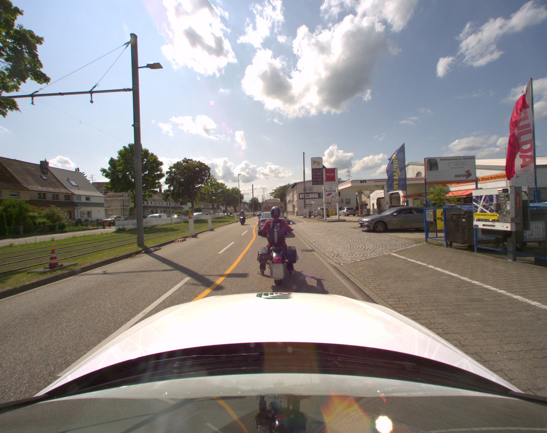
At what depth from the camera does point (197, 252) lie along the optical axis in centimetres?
844

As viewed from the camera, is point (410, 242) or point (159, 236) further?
point (159, 236)

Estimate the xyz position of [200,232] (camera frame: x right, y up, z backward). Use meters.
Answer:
(-5.72, -1.19, -17.04)

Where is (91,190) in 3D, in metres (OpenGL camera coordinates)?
(-34.91, 4.85, -40.99)

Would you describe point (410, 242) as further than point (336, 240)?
No

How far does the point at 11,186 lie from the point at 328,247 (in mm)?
41323

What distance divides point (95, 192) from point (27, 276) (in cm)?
4666

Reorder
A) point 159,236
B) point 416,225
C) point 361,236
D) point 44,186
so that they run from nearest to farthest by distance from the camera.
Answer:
1. point 361,236
2. point 416,225
3. point 159,236
4. point 44,186

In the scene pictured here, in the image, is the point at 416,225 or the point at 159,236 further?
the point at 159,236

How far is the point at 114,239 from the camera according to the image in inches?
568

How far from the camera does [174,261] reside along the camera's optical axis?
6940mm

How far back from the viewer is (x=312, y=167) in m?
25.3

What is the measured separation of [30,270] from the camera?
6585mm

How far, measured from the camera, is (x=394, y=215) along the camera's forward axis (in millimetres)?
12065

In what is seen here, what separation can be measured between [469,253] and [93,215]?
51576 millimetres

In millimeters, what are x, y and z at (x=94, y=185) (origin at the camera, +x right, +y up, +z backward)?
(-42018, 7269, -50254)

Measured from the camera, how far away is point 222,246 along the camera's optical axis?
9614mm

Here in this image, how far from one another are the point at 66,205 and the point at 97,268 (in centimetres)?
3914

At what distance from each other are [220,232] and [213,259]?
32.9ft

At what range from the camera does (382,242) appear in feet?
28.6

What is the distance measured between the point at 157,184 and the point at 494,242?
91.9ft

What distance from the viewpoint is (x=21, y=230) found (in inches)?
784

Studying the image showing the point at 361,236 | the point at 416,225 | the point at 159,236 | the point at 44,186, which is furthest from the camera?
the point at 44,186
